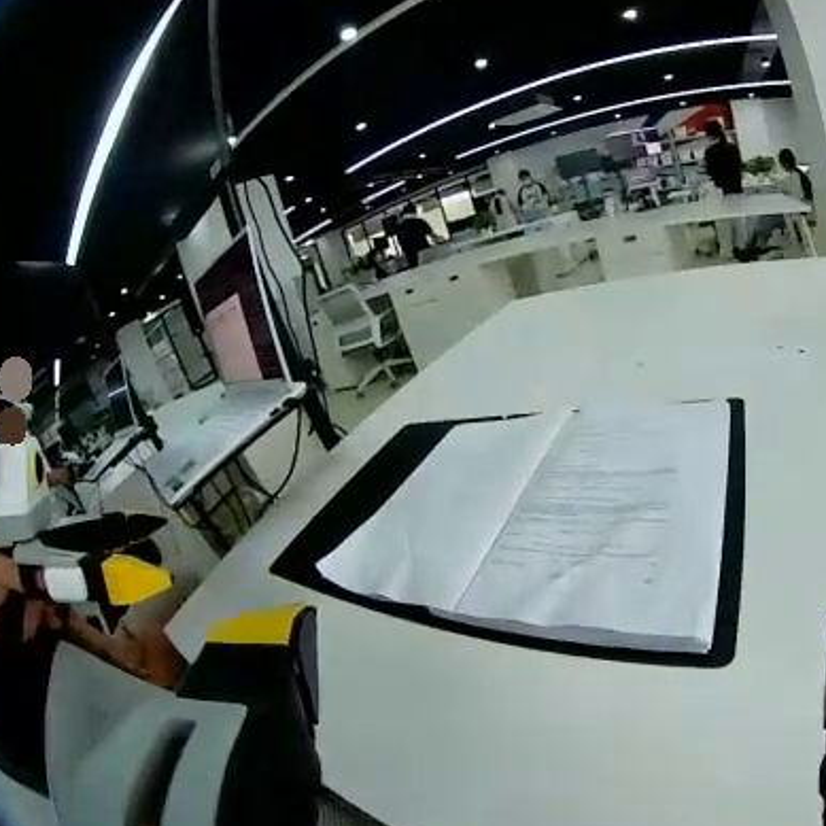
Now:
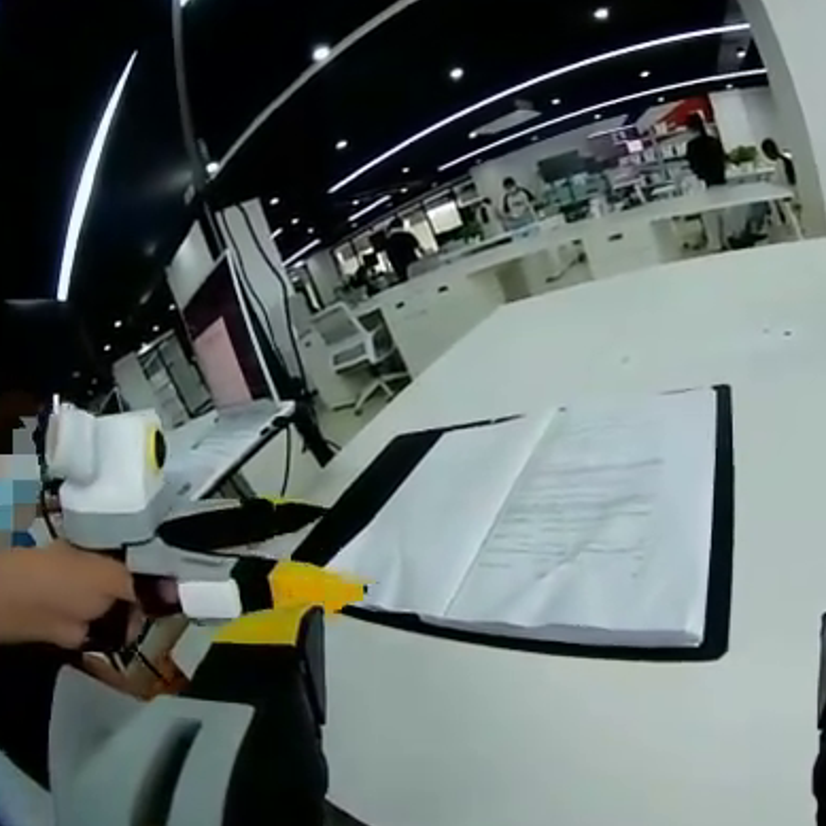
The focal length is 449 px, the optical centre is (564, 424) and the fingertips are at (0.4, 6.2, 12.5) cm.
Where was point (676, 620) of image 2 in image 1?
[687, 626]
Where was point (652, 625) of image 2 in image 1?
[664, 630]
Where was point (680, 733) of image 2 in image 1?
[687, 734]
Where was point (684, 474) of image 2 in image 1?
[698, 484]
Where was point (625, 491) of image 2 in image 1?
[640, 497]
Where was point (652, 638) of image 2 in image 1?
[664, 642]
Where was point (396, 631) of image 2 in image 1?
[404, 623]
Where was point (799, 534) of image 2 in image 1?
[806, 549]
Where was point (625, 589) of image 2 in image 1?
[638, 593]
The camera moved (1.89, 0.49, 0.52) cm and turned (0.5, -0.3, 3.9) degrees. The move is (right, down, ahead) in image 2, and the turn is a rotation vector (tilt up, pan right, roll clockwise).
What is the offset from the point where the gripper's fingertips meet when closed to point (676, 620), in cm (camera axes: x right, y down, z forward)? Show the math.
In image 1: (687, 626)
Lens distortion: too large to triangulate
Estimated depth ≈ 23.8 cm
Right of the camera ≈ 6.5 cm
Down from the camera ≈ 11.4 cm
Offset = (right, down, depth) - fingertips = (6.5, 11.4, 23.8) - (0.4, 6.2, 12.5) = (6.1, 5.2, 11.3) cm
Would the fingertips close on that exact spot? no
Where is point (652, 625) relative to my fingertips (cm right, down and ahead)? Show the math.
In image 1: (664, 630)
Lens distortion: too large to triangulate
Estimated depth ≈ 24.0 cm
Right of the camera ≈ 5.2 cm
Down from the camera ≈ 11.8 cm
Offset = (right, down, depth) - fingertips = (5.2, 11.8, 24.0) - (0.4, 6.2, 12.5) = (4.8, 5.6, 11.5) cm
Would the fingertips close on that exact spot? no
